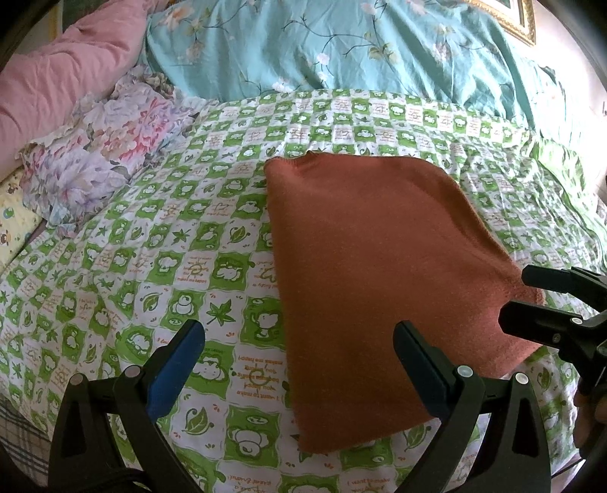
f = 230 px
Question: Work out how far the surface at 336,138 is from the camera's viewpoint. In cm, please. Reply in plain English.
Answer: Looking through the camera, the surface at 336,138 is about 39.5 centimetres away.

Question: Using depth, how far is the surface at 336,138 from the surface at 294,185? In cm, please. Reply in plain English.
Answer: The distance from the surface at 336,138 to the surface at 294,185 is 21.9 centimetres.

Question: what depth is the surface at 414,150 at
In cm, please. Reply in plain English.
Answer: From the viewpoint of this photo, the surface at 414,150 is 36.1 centimetres away.

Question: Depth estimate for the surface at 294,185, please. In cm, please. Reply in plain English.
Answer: The surface at 294,185 sits 24.6 centimetres from the camera.

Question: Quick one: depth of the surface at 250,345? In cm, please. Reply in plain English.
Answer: The camera is separated from the surface at 250,345 by 18.6 centimetres.

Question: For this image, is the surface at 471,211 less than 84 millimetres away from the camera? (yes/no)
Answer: No

